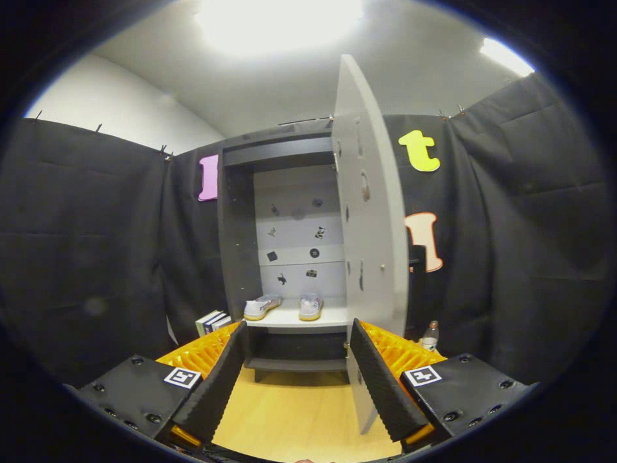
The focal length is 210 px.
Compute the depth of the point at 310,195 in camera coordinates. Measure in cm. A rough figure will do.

About 87 cm.

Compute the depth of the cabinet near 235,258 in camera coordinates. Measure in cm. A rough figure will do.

About 68 cm.

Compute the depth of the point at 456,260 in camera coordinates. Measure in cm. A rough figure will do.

About 86 cm.

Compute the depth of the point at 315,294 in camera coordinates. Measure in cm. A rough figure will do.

About 84 cm.

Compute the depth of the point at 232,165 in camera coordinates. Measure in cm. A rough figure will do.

About 71 cm.

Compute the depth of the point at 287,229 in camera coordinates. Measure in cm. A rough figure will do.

About 87 cm.

